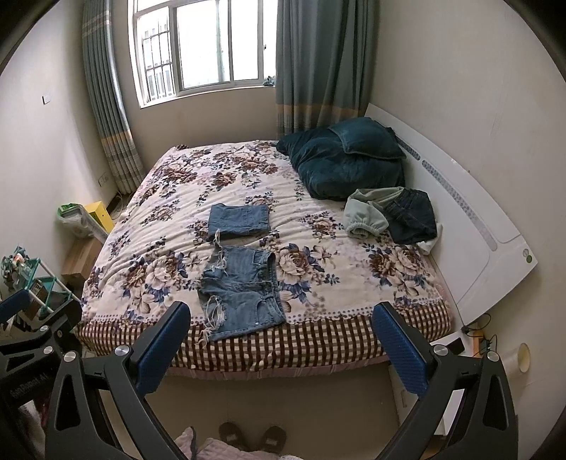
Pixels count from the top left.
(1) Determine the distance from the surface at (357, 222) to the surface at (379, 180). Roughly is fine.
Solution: 0.35 metres.
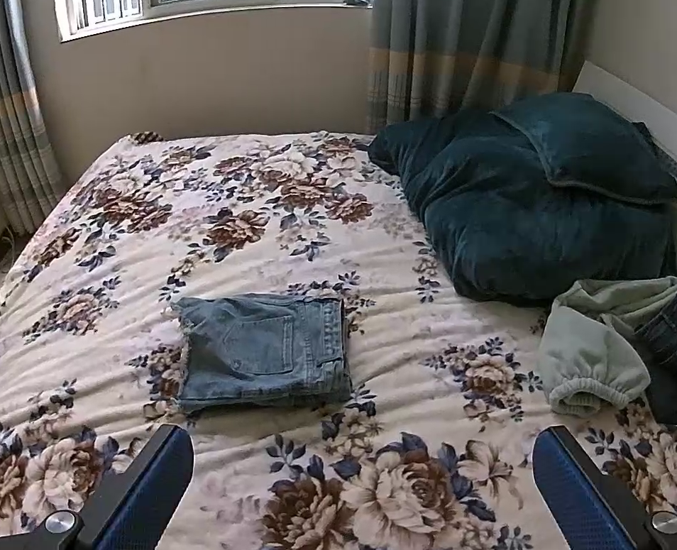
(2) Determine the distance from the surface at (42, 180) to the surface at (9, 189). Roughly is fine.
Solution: 0.24 metres.
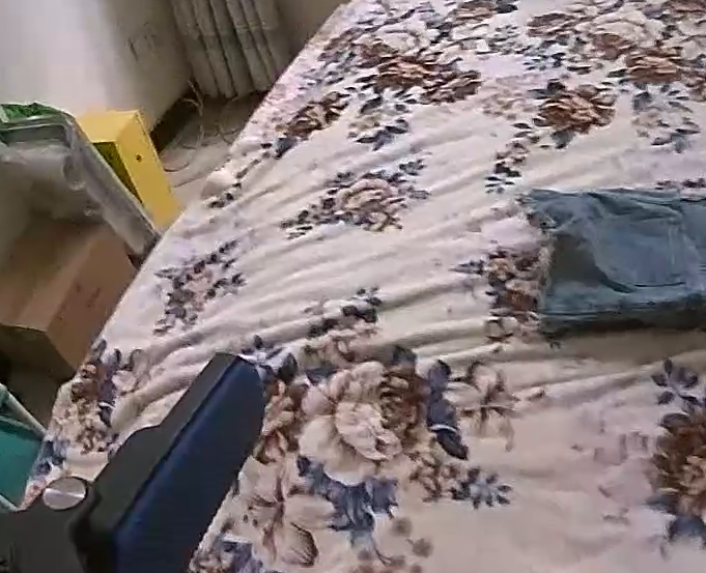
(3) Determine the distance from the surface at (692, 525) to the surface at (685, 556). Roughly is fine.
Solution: 0.04 metres.
